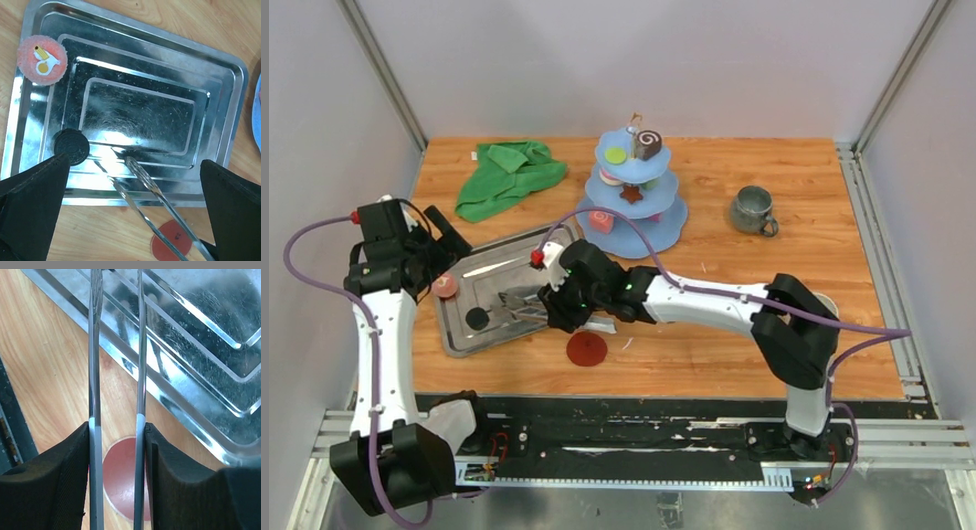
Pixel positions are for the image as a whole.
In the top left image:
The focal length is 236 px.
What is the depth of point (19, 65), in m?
0.26
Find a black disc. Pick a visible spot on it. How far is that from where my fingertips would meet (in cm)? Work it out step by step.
Where the fingertips would meet: pixel (133, 162), depth ≈ 14.9 cm
Black disc: pixel (72, 146), depth ≈ 30.3 cm
Ahead = object depth − fingertip depth = 30.3 − 14.9 = 15.4 cm
Right of the fingertips ≈ -8.1 cm
Down from the fingertips ≈ -0.1 cm
Distance = √(ahead² + right² + down²) = √(15.4² + (-8.1)² + (-0.1)²) = 17.4 cm
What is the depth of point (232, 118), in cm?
40.2
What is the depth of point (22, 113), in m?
0.28
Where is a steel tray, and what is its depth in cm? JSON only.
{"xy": [221, 109], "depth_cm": 39.8}
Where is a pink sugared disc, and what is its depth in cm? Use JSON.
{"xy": [42, 59], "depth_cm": 24.7}
